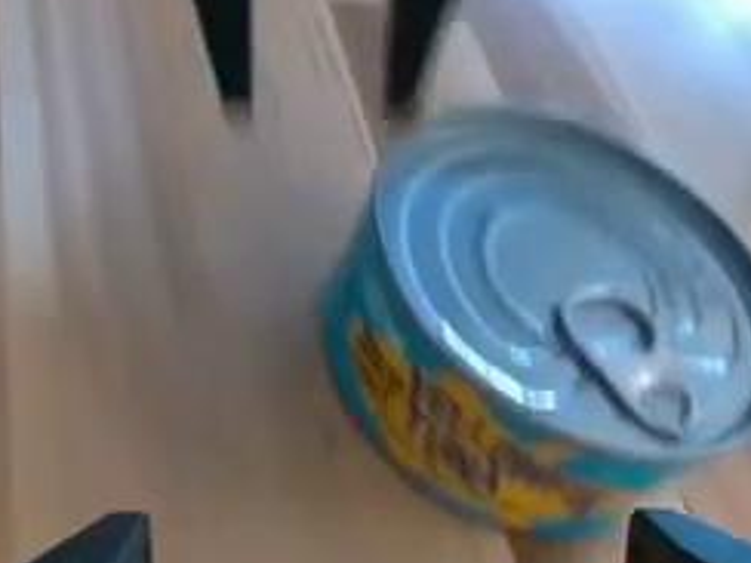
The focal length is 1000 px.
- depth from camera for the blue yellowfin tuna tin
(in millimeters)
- 174 mm
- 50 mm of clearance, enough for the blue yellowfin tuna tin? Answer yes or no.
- no
